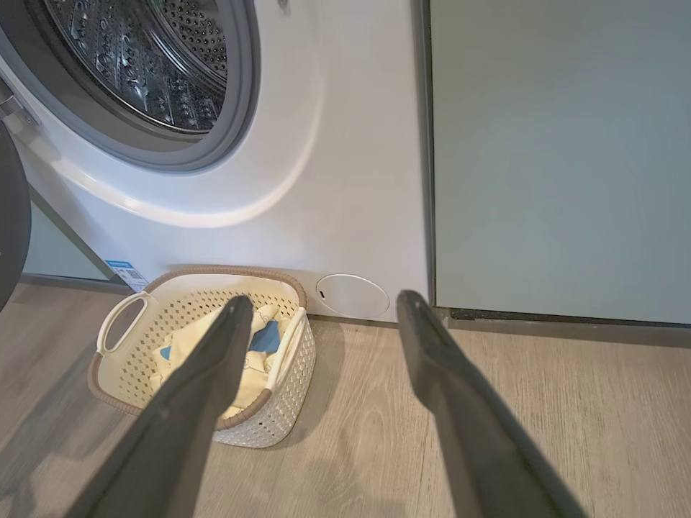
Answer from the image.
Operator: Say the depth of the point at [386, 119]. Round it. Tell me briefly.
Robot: 30 cm or so.
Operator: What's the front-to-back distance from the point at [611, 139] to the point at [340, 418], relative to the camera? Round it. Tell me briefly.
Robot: I'd say 21 cm.
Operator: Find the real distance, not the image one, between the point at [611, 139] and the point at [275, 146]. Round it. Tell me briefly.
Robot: Around 29 cm, point to point.
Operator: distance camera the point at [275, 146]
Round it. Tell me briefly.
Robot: The camera is 36 cm from the point at [275, 146].
